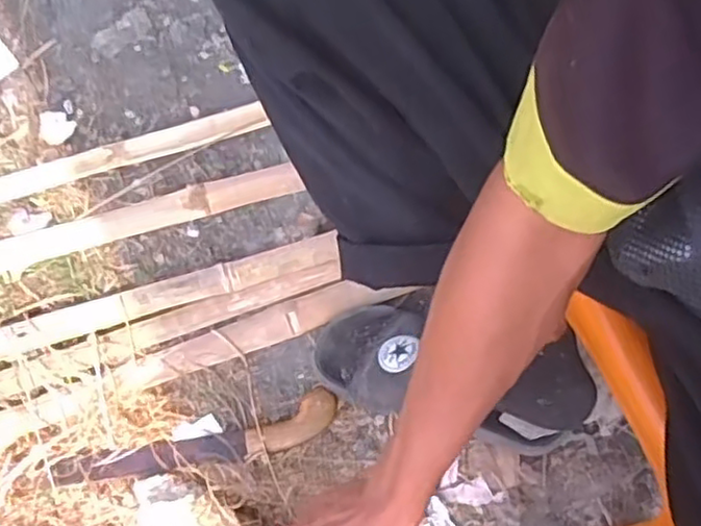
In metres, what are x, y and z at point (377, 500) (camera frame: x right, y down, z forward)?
(0.019, 0.169, 0.484)

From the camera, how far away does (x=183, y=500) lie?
2.026 ft

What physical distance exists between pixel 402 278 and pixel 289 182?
0.224m

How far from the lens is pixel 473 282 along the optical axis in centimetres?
38.6

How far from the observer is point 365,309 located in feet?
2.345

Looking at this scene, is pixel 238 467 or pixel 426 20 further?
pixel 238 467

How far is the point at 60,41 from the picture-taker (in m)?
0.822

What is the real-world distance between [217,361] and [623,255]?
43.9 centimetres

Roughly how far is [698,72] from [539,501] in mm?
507

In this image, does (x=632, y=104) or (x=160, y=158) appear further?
(x=160, y=158)

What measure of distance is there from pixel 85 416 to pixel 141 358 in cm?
7.7

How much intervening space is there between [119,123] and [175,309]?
223 millimetres

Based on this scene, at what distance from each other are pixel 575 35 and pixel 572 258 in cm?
13.0

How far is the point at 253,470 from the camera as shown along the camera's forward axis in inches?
26.12

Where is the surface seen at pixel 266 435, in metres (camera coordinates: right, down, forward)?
(-0.081, 0.167, 0.666)

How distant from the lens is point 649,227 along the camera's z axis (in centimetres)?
37.2

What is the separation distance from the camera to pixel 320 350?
0.689 meters

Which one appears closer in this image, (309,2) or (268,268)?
(309,2)

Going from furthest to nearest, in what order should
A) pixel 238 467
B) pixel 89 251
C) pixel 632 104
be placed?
pixel 89 251 → pixel 238 467 → pixel 632 104

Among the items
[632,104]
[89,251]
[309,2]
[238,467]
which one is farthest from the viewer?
[89,251]

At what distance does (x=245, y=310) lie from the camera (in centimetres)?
72.2

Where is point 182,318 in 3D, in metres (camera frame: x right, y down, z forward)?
(-0.169, 0.058, 0.715)

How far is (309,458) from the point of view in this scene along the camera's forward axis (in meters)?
0.680
